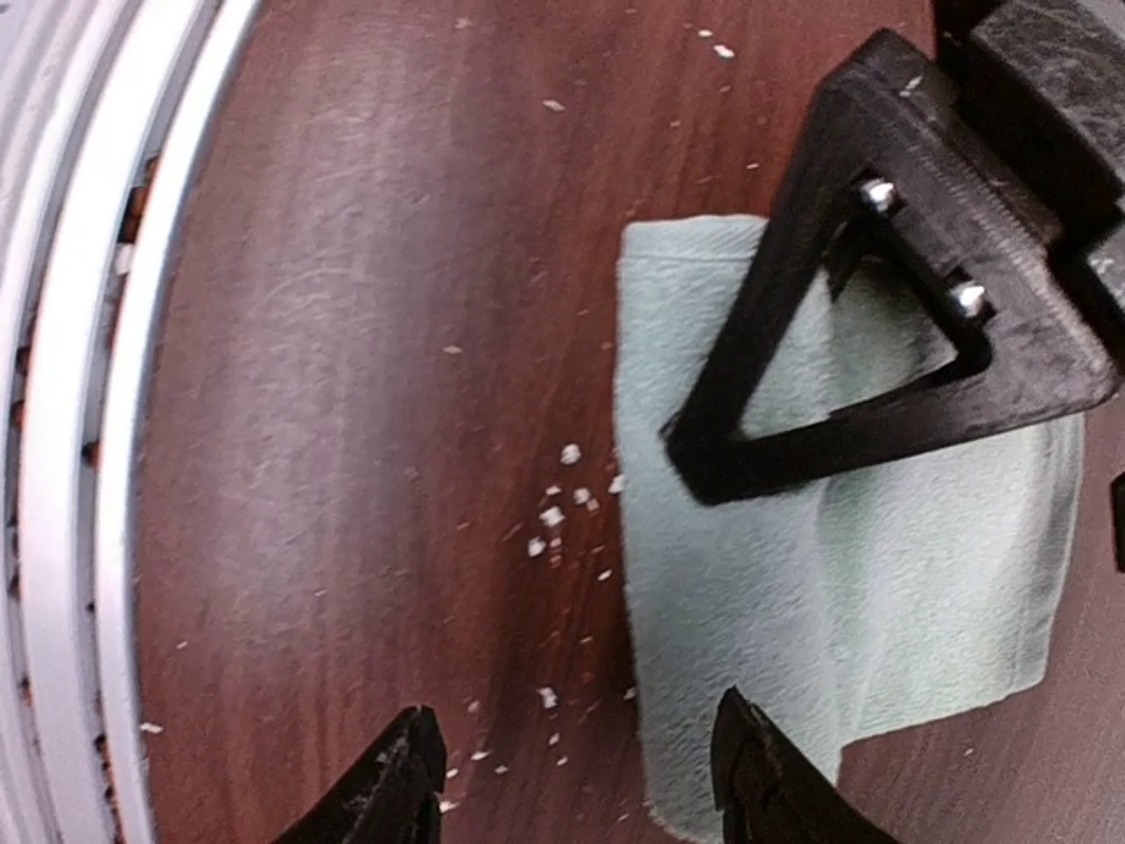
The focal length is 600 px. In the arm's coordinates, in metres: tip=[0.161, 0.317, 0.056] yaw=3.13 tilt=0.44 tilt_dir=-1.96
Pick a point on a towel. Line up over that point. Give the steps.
Towel: at (881, 598)
Where the gripper would land: (547, 643)
Gap right in the image ≈ 0.087 m
Gap up in the image ≈ 0.005 m
Image right, in the arm's axes = (cos(yaw), sin(yaw)) = (cos(3.13), sin(3.13)) = (-1.000, 0.012)
Image up, in the arm's axes = (-sin(yaw), cos(yaw)) = (-0.012, -1.000)
Move = gap right · image right + gap up · image up = 0.087 · (-1.000, 0.012) + 0.005 · (-0.012, -1.000) = (-0.087, -0.004) m
New position = tip + move = (0.161, 0.317) + (-0.087, -0.004) = (0.074, 0.313) m
Length of the move = √((-0.087)² + (-0.004)²) = 0.087 m
Lined up to begin with (within 0.02 m)? 0.087 ≥ 0.02, so no
